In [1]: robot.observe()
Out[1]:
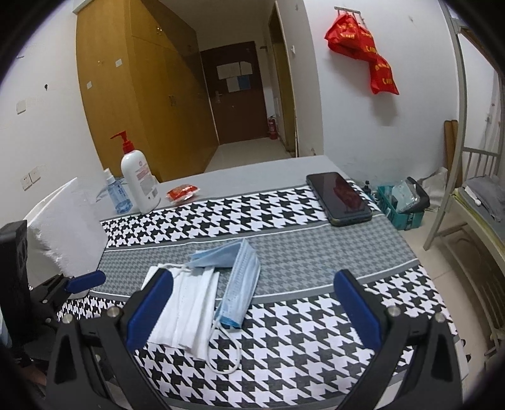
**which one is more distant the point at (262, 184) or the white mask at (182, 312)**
The point at (262, 184)

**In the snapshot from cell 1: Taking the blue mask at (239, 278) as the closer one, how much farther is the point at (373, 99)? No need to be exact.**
78 centimeters

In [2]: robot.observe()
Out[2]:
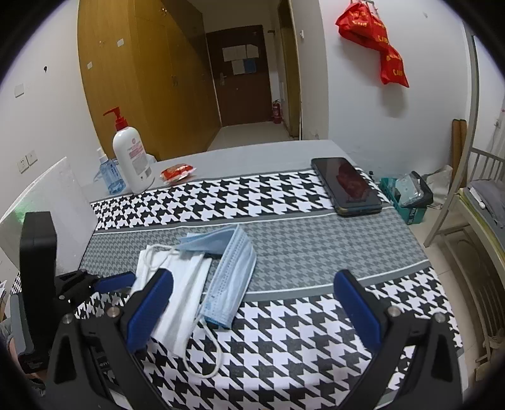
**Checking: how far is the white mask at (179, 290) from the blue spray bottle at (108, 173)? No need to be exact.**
39 centimeters

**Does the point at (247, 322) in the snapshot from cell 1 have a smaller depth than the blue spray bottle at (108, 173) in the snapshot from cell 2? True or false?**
True

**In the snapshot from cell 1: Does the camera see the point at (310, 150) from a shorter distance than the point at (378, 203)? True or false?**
False

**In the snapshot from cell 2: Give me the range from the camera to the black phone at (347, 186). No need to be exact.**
28 centimeters

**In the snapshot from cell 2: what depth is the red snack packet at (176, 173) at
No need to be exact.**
36 centimeters

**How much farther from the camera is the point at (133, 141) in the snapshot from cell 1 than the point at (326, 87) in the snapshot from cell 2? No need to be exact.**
29 centimeters

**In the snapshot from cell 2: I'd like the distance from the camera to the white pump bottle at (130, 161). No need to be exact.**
33 centimeters

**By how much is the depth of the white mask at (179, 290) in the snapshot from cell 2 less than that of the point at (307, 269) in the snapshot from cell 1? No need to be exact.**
4 centimeters

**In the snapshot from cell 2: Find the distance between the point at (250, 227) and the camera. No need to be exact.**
26 centimeters

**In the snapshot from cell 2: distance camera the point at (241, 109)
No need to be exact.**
337 centimeters

